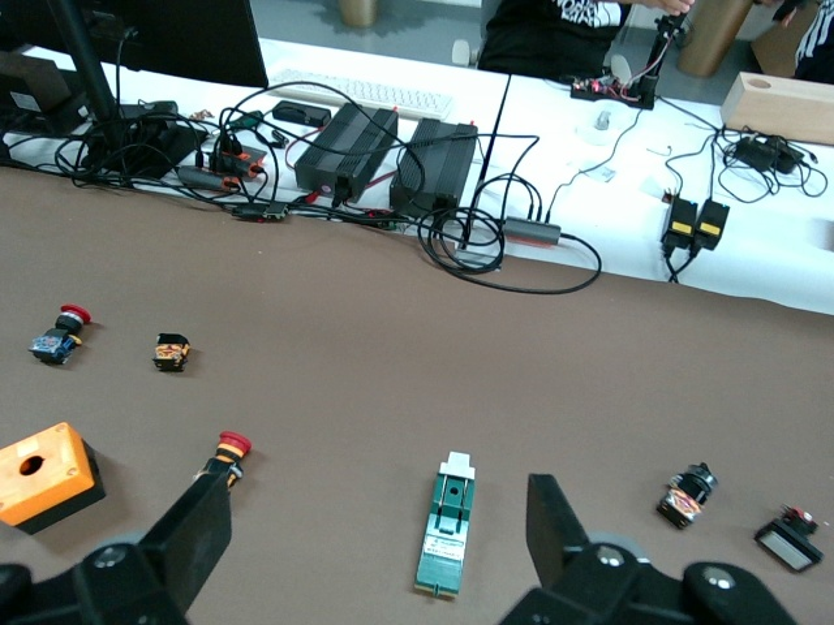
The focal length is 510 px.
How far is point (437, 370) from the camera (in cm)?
68.8
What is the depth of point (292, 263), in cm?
80.9
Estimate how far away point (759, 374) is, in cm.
70.5
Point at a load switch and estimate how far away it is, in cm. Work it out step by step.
Pixel: (446, 537)
Opposite edges: (435, 597), (460, 453)
Size in the image = √((460 - 435)² + (597 - 453)²) = 146 px
Real size ≈ 14.3 cm
Distance from the camera = focal length · real size / size in the image = 510 · 14.3 / 146 = 50.0 cm
